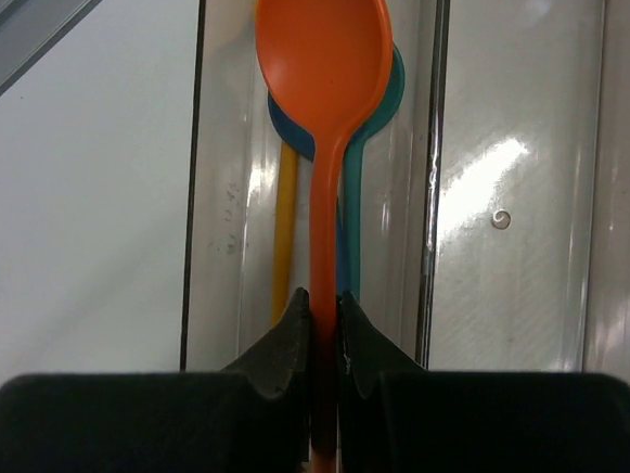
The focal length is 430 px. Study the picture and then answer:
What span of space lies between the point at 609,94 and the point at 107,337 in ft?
0.838

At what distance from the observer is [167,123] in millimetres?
204

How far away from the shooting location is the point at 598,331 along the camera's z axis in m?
0.181

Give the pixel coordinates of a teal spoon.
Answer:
[394, 88]

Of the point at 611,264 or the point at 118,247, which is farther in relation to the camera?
the point at 118,247

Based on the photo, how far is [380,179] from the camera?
0.622 ft

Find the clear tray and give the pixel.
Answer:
(435, 133)

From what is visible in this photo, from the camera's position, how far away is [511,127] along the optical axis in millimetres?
185

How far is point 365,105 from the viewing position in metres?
0.114

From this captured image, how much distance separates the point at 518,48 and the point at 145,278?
0.659 ft

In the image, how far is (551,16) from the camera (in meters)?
0.182

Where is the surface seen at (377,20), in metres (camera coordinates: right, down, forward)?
(0.017, -0.057, 0.112)

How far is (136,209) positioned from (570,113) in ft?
0.668

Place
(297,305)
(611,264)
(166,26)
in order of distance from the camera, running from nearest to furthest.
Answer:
(297,305), (611,264), (166,26)

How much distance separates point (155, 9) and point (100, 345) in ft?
0.538

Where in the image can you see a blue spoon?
(280,122)

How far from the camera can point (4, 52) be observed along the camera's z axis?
21.8 cm

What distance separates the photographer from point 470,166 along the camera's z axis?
18.7 cm

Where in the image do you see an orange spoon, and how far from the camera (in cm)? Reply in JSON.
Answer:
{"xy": [324, 46], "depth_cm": 11.7}

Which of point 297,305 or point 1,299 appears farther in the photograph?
point 1,299

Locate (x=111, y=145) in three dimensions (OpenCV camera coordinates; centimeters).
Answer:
(-9.8, -4.4, 20.7)

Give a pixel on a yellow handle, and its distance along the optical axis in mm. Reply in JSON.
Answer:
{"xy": [286, 230], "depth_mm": 190}
